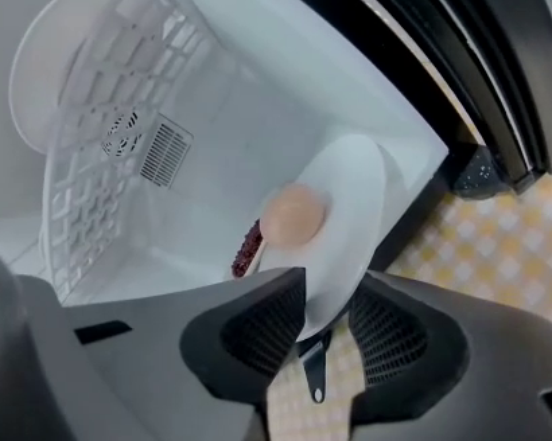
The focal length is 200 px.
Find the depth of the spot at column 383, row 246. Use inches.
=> About 4.5 in
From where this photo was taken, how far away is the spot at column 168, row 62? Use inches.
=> About 8.5 in
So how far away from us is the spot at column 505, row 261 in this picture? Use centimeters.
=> About 7.0 cm
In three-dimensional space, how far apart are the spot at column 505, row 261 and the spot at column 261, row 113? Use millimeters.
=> About 288 mm
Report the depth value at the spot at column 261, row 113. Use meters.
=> About 0.251 m
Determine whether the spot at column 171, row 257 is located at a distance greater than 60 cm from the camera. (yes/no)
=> No
